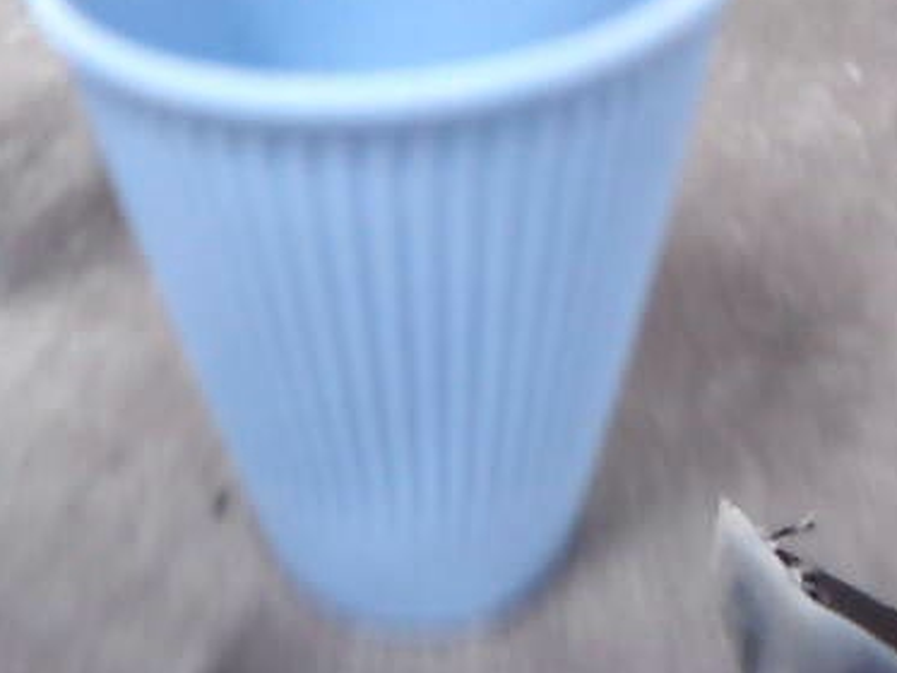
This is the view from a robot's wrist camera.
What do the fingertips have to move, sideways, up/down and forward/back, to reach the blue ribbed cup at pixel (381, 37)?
right: 0.004 m; up: 0.056 m; forward: 0.065 m
